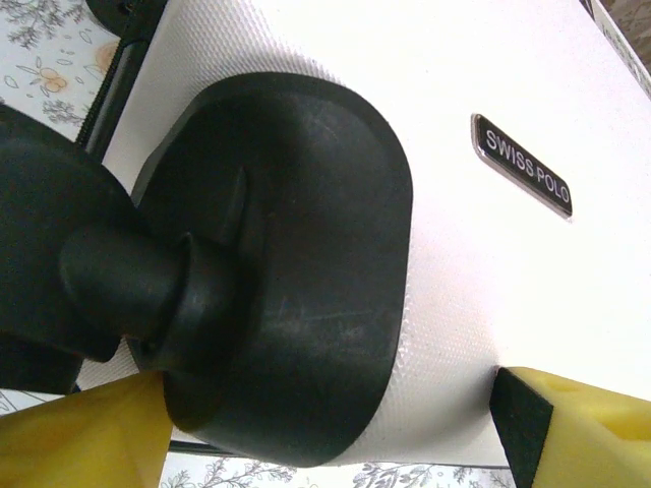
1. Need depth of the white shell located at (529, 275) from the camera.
about 11.0 centimeters
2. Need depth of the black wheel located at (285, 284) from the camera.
about 6.5 centimeters
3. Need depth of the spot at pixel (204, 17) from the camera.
about 7.2 centimeters
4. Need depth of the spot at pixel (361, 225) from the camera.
about 7.4 centimeters
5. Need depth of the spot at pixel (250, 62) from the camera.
about 7.4 centimeters
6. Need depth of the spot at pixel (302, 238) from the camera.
about 6.9 centimeters
